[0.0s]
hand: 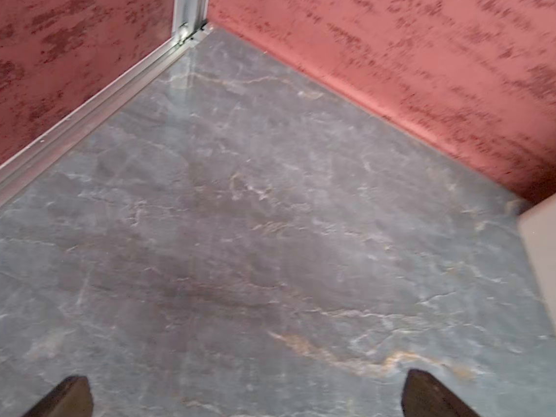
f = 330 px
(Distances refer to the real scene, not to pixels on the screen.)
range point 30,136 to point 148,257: 7 inches.
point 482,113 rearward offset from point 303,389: 8 inches.
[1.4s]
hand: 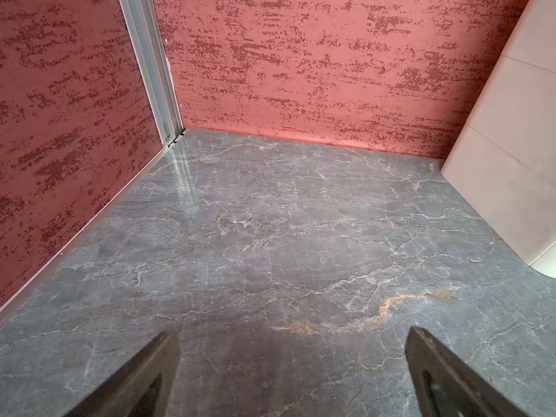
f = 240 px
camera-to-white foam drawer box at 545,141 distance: 9 inches.
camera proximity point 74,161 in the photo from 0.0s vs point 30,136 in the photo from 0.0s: Point 74,161 in the photo from 0.0s.
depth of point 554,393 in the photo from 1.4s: 6 inches.
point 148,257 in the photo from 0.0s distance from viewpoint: 9 inches.
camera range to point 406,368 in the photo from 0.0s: 10 inches.
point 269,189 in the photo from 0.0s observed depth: 12 inches.
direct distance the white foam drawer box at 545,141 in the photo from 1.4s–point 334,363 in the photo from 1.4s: 11 inches.
